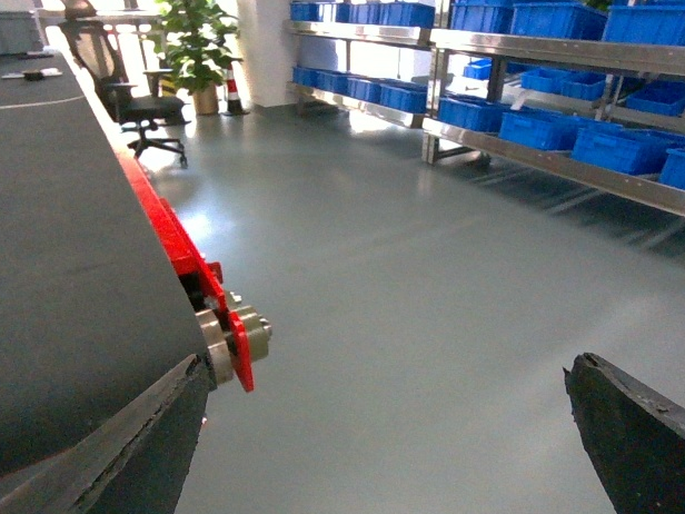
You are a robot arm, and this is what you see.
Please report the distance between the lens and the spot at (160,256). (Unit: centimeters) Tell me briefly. It's about 58.2 centimeters away.
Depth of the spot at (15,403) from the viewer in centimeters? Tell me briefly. Roughly 38.3 centimeters from the viewpoint.
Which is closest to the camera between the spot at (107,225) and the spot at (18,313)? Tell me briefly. the spot at (18,313)
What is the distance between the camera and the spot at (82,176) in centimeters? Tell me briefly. Roughly 84.7 centimeters.
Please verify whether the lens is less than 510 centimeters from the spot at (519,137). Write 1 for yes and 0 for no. 1
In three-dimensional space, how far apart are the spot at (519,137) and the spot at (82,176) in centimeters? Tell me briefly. approx 233.2 centimeters
